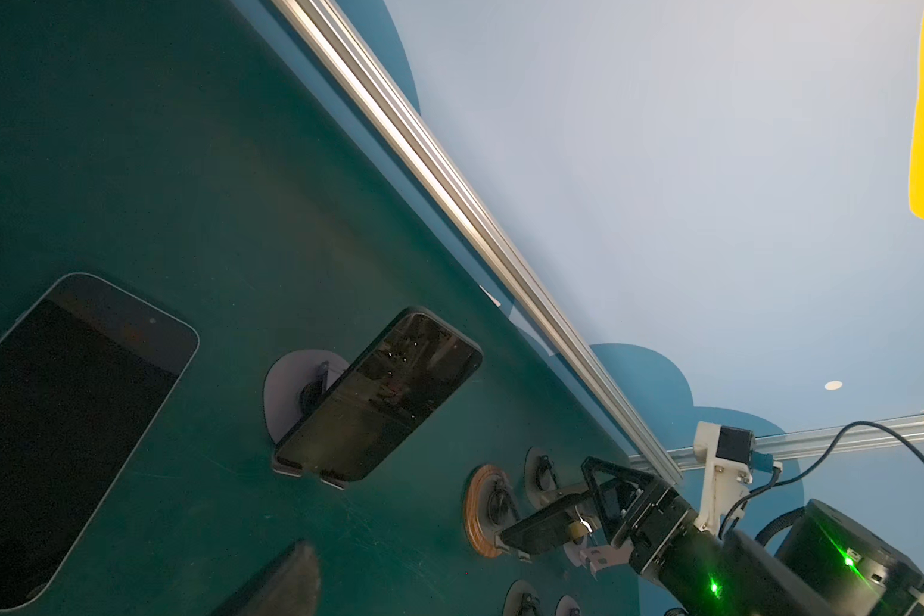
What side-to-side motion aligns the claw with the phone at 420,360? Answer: 2.4 in left
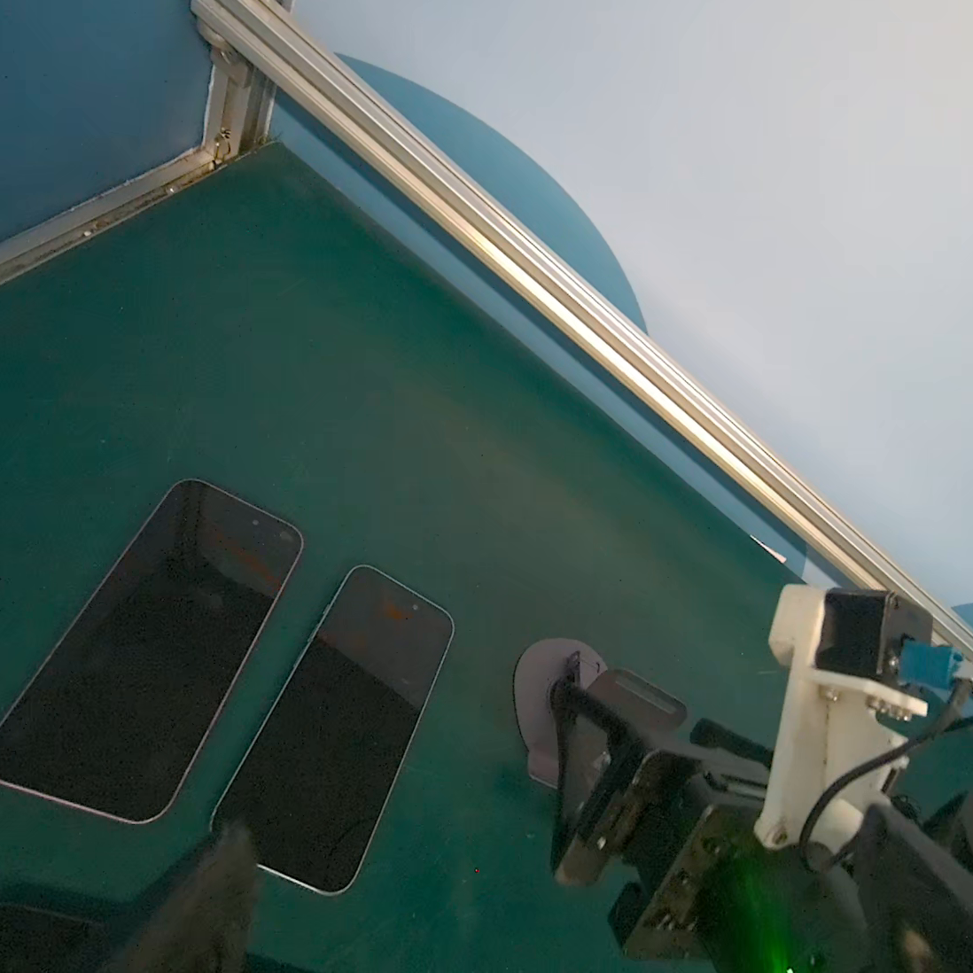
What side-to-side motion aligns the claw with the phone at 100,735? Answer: 7.5 in left
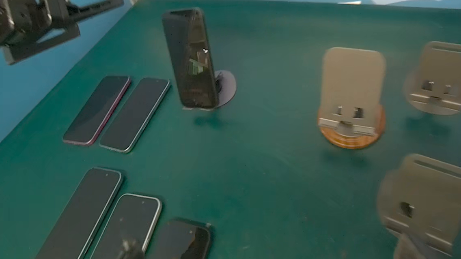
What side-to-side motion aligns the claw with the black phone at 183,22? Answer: 4.5 in left
